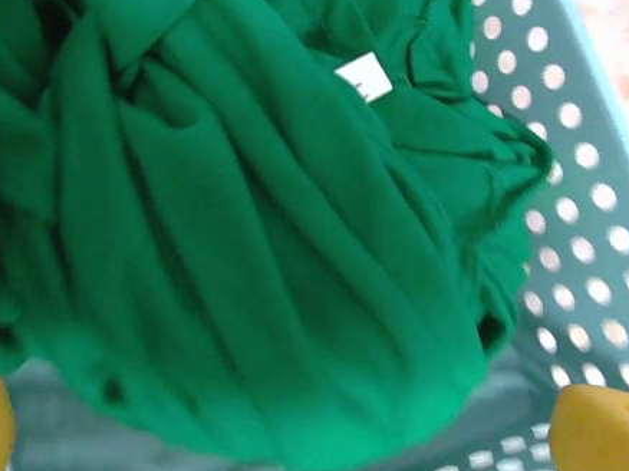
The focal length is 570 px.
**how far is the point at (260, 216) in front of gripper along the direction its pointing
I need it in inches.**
2.0

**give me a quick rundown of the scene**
A crumpled pile of green fabric with a small white tag sits in a perforated blue-green basket. Yellow-orange gripper fingertips poke in at the lower left and lower right corners.

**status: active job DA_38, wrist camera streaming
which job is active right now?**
The active job is DA_38.

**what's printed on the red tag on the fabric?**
The tag is white, not red, and its dark marking is too blurry to read with confidence.

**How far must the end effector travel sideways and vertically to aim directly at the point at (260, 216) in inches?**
left by 0.2, up by 0.4

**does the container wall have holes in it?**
Yes, the wall on the right has rows of round holes.

